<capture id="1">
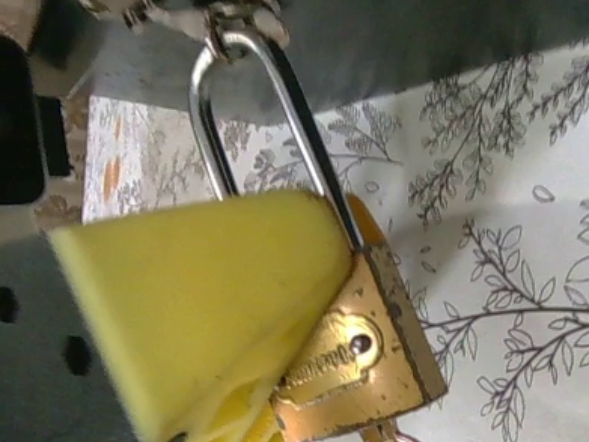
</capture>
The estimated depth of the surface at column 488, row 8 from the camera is 10.1 cm.
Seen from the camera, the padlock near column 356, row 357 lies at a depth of 8.7 cm.
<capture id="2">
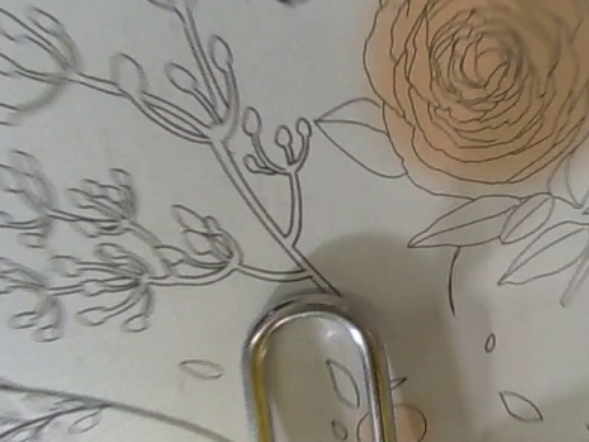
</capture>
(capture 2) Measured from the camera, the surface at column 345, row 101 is 9.1 cm away.
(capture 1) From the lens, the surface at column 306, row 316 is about 8.6 cm away.
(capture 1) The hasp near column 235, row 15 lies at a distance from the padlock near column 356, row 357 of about 6.5 cm.
